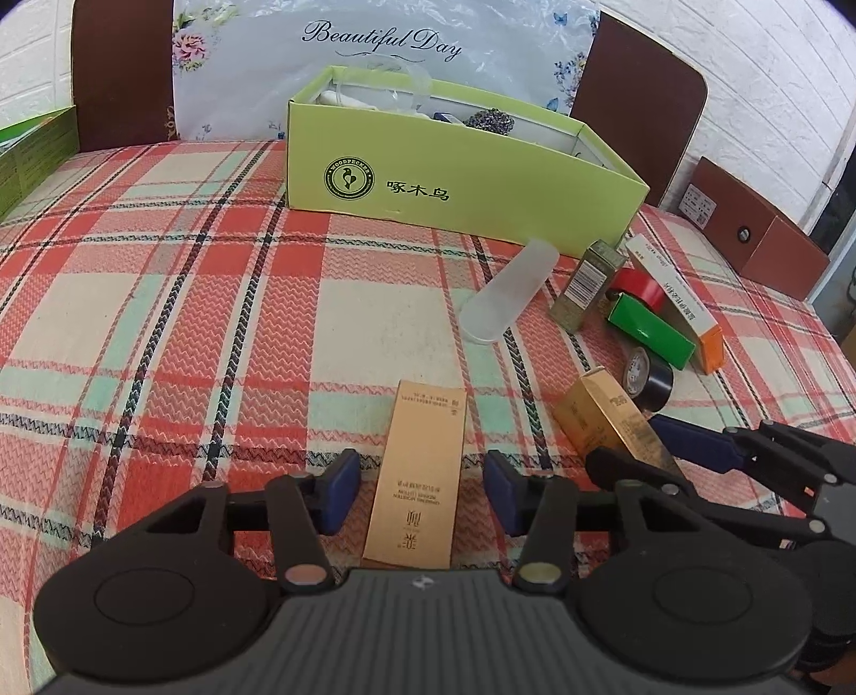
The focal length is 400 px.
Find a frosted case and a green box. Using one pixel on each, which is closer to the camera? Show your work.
Frosted case: at (508, 291), depth ≈ 24.8 cm
Green box: at (650, 331), depth ≈ 21.5 cm
Compare the depths: 21.5 < 24.8
Closer to the camera: green box
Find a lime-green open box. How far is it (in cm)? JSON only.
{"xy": [481, 176], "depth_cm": 25.9}
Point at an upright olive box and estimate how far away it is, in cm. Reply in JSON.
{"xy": [586, 283], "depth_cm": 22.4}
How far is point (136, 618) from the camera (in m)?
0.040
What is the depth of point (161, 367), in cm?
17.1
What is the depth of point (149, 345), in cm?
17.6
